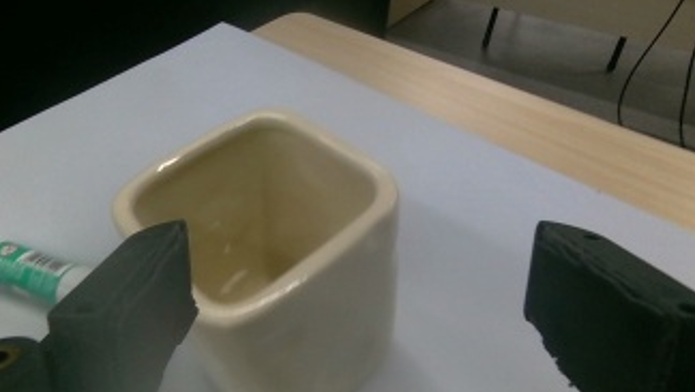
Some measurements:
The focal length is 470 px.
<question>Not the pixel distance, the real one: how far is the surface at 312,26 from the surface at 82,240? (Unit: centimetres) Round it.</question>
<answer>Estimated: 35 centimetres.</answer>
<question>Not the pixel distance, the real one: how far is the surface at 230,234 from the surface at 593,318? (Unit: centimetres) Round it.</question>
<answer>Estimated: 17 centimetres.</answer>
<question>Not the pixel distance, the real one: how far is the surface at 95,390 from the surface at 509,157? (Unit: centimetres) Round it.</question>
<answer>Estimated: 30 centimetres.</answer>
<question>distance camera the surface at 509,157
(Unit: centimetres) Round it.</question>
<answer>About 32 centimetres.</answer>
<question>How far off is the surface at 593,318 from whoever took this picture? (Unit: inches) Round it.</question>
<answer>Somewhere near 3 inches.</answer>
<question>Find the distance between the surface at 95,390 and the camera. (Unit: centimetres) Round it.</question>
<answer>Somewhere near 6 centimetres.</answer>
